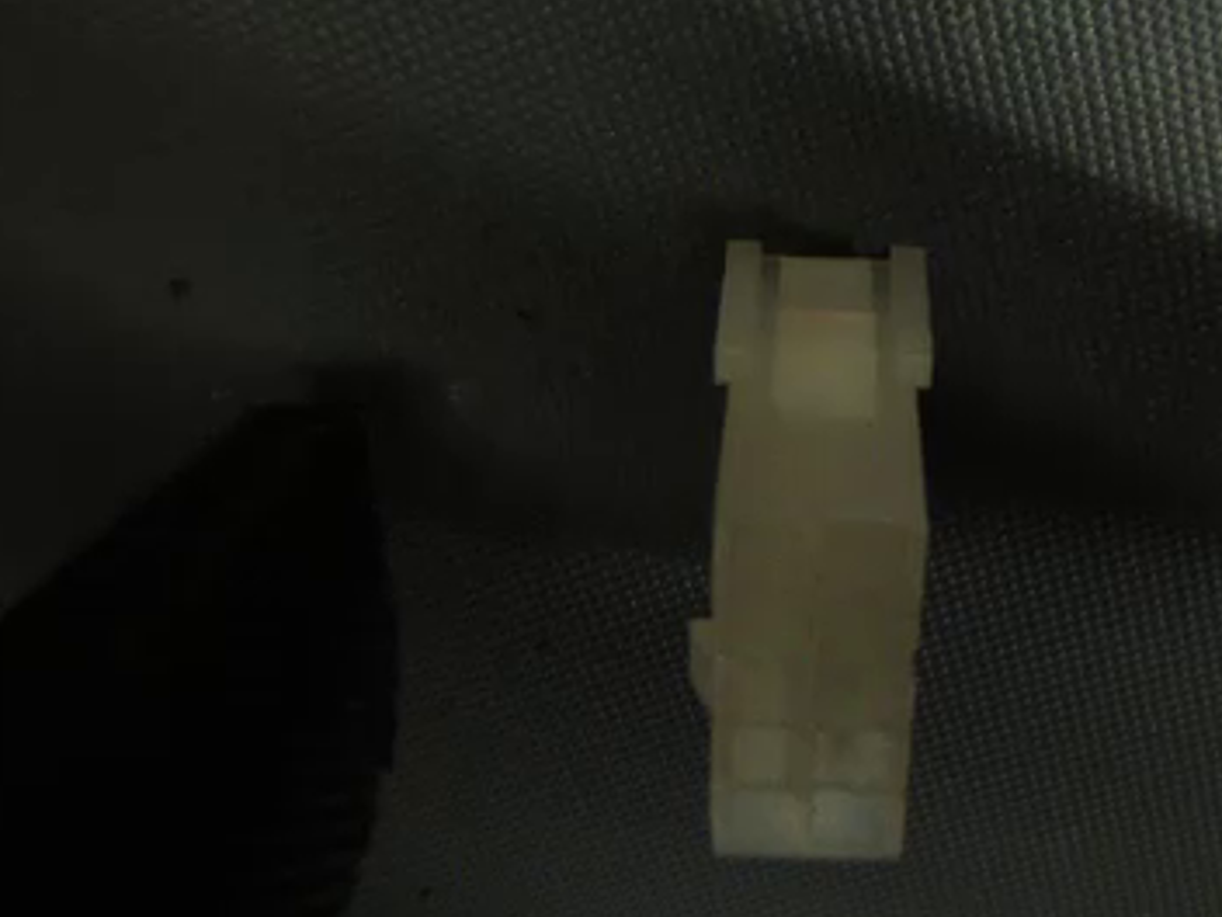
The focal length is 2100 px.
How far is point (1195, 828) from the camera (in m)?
0.135
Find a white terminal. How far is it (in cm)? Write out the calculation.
Pixel: (827, 564)
Edge pixels: (786, 860), (835, 258)
Size in pixels = sqrt((835 - 786)**2 + (860 - 258)**2) = 604 px
Physical size ~ 3.1 cm
Distance = focal length * physical size / size in pixels = 2100 * 3.1 / 604 = 10.8 cm
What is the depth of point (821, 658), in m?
0.102
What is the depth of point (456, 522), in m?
0.125
